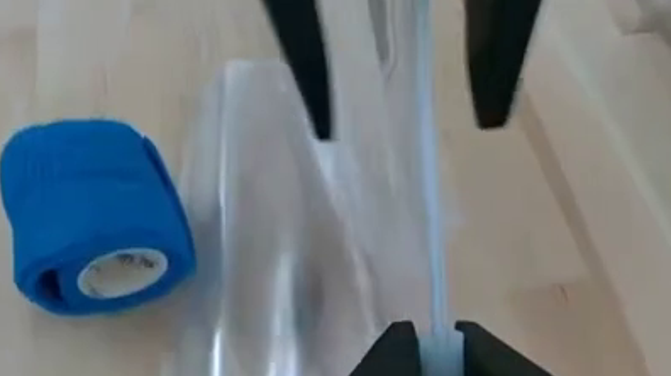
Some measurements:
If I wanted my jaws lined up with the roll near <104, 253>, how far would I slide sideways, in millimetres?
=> 99 millimetres to the left
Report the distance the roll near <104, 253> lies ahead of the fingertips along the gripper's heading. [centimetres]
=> 6.5 centimetres
